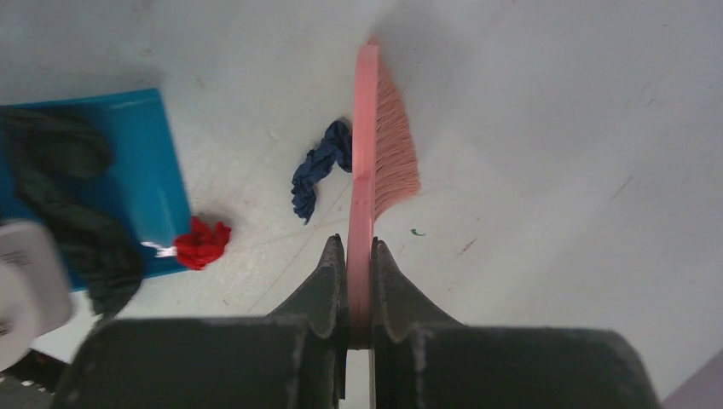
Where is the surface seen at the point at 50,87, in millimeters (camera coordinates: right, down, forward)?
(-195, -73, 226)

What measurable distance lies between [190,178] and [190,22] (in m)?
0.100

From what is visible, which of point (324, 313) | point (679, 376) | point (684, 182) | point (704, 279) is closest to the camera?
point (324, 313)

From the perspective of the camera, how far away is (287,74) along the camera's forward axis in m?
0.242

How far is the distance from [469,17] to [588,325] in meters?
0.301

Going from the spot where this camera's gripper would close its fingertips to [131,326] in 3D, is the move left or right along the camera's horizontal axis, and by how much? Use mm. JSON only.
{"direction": "left", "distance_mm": 21}

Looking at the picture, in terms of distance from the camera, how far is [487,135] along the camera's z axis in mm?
275

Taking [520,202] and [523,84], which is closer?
[523,84]

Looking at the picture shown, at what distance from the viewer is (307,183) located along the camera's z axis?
10.45 inches

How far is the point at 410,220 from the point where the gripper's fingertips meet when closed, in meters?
0.144

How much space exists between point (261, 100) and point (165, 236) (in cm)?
12.1

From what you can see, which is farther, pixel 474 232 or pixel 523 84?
pixel 474 232

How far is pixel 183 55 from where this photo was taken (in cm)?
23.0

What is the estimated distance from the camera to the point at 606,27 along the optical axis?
261 mm

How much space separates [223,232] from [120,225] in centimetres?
6.9

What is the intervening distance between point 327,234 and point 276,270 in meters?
0.049

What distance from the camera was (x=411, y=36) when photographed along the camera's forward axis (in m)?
0.245

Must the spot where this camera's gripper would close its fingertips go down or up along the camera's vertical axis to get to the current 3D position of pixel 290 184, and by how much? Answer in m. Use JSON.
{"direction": "up", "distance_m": 0.031}

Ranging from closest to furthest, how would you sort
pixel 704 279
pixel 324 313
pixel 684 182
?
pixel 324 313, pixel 684 182, pixel 704 279

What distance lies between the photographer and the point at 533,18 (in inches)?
9.93

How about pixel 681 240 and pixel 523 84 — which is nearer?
pixel 523 84

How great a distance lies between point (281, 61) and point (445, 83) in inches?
4.44

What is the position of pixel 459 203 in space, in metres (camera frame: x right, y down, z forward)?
(0.075, -0.001, 0.289)

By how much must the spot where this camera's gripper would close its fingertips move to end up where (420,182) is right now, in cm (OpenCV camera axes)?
(4.4, -3.3, 13.0)

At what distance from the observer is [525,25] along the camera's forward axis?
253mm

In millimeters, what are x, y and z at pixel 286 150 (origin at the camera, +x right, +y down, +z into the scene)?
(-55, -38, 258)

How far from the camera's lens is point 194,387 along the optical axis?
3.1 cm
